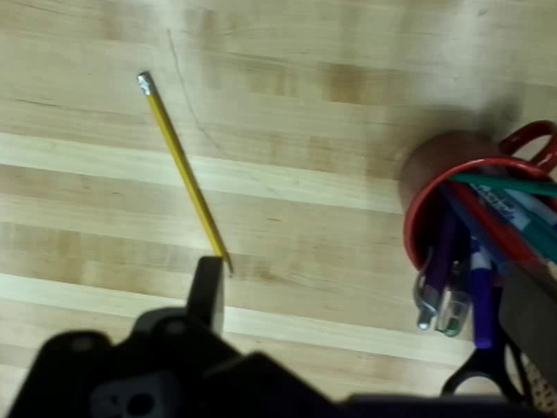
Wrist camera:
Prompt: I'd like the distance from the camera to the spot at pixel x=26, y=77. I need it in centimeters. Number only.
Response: 38.5

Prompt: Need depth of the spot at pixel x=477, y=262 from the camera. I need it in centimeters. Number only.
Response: 29.5

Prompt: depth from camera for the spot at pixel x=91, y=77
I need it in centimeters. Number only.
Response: 37.9

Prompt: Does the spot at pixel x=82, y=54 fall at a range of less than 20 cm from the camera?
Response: no

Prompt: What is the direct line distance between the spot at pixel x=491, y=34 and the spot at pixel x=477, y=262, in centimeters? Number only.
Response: 15.4

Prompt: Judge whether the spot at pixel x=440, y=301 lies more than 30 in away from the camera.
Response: no

